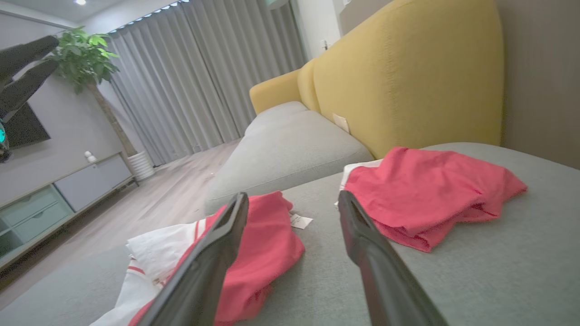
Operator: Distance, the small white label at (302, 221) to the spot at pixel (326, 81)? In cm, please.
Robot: 98.9 cm
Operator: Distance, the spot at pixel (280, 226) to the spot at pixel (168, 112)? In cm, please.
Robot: 405.2 cm
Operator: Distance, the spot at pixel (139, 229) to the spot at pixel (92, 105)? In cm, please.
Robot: 256.9 cm
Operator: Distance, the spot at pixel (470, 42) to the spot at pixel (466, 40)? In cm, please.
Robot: 1.2 cm
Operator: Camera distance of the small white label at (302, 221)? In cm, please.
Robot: 33.4 cm
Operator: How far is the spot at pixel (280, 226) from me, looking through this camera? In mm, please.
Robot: 259 mm
